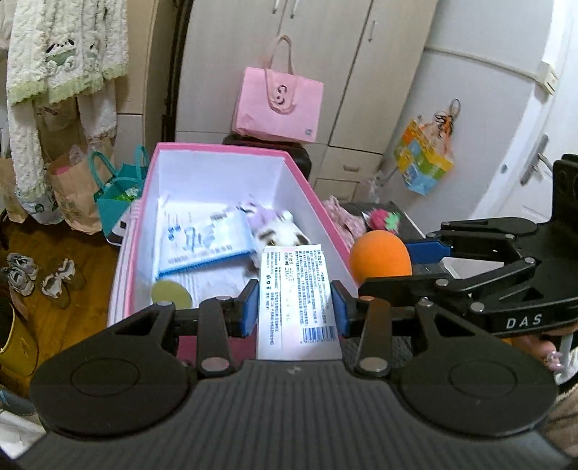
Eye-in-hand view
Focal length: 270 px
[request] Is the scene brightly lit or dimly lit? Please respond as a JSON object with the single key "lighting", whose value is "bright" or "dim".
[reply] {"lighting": "bright"}
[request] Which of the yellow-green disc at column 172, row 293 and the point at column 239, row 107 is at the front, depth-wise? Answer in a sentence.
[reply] Comparing the yellow-green disc at column 172, row 293 and the point at column 239, row 107, the smaller distance from the camera belongs to the yellow-green disc at column 172, row 293.
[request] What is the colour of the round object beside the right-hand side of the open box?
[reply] Orange
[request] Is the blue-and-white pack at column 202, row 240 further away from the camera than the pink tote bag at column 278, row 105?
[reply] no
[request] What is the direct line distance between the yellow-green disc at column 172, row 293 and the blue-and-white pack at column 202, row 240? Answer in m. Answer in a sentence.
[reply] The distance from the yellow-green disc at column 172, row 293 to the blue-and-white pack at column 202, row 240 is 0.084 m.
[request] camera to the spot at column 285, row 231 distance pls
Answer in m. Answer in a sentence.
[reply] The z-distance from the camera to the spot at column 285, row 231 is 0.324 m.
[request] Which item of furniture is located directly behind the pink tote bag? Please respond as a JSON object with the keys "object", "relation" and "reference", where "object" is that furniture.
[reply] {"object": "light-coloured cabinet", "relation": "behind", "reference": "pink tote bag"}
